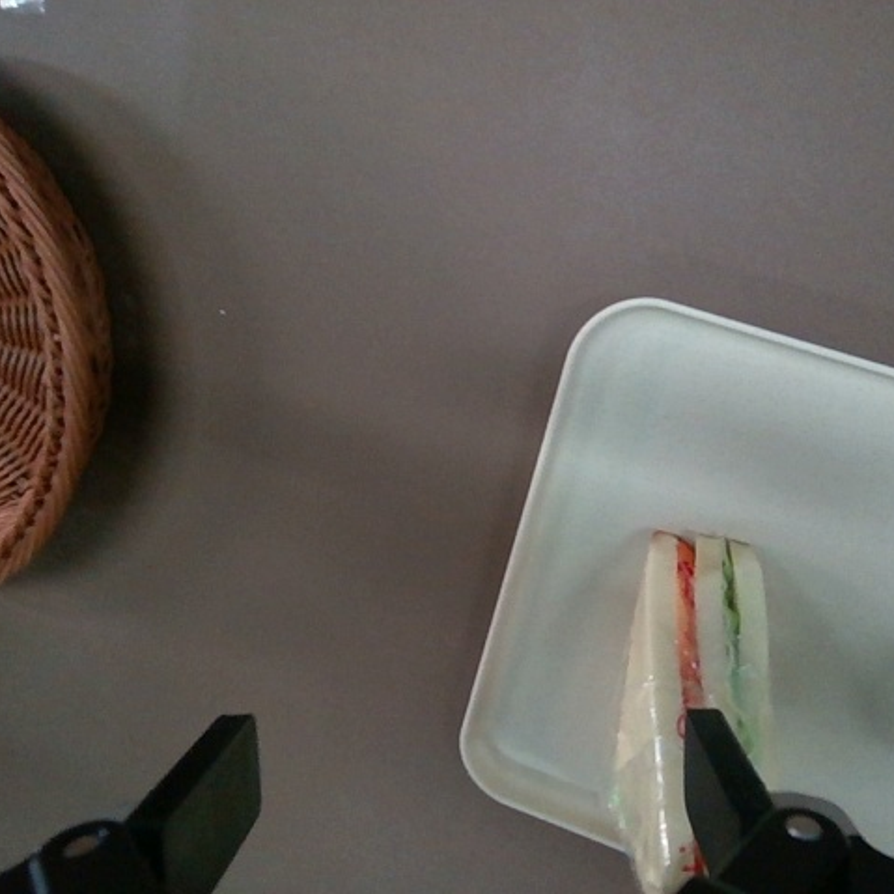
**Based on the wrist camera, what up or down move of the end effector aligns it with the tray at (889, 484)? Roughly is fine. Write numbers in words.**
Up two centimetres.

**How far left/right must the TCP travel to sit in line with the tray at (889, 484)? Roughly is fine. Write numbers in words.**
Right seventeen centimetres.

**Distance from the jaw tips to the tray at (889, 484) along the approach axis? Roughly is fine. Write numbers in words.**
Fourteen centimetres.

